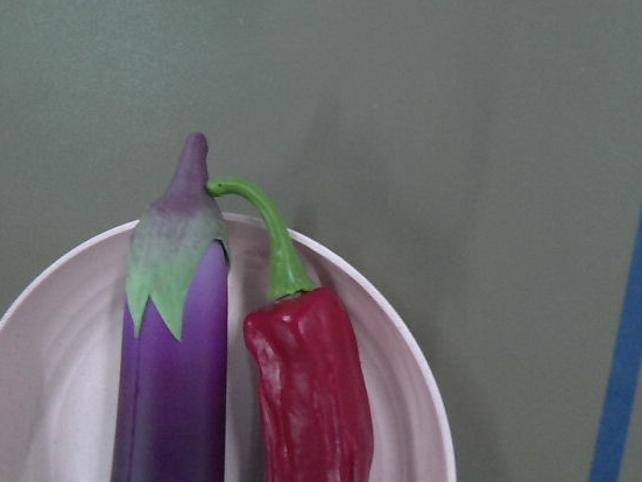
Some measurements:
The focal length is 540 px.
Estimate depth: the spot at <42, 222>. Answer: 10.2 in
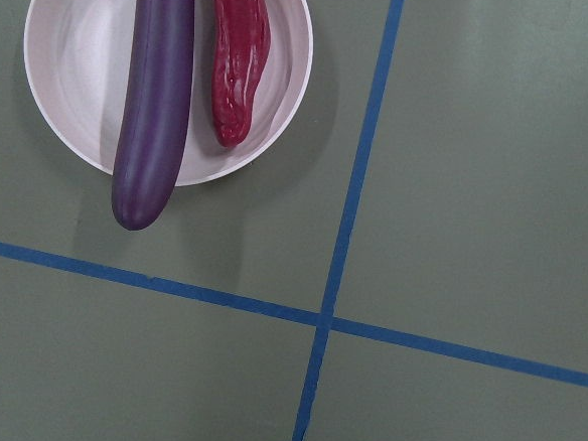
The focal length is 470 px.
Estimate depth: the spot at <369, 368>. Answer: 13.6 in
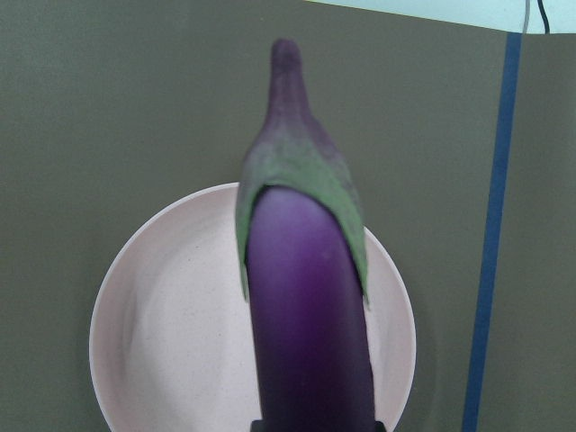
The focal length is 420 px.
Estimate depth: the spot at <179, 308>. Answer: 11.0 in
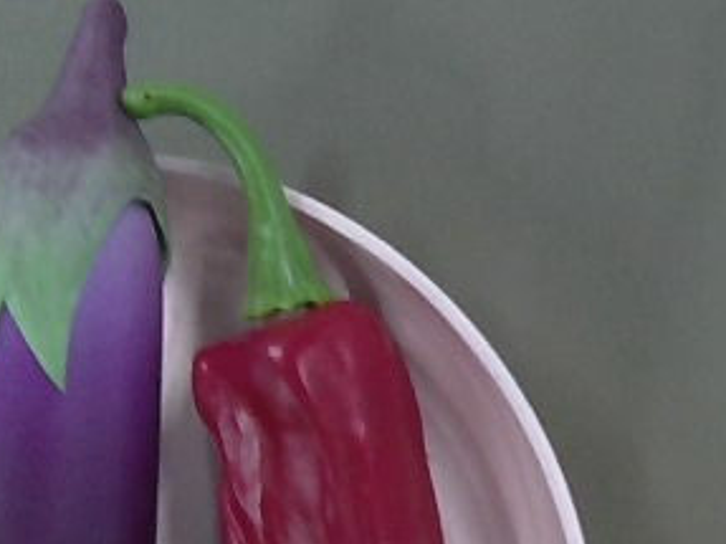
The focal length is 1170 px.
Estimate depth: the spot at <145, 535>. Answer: 9.5 in
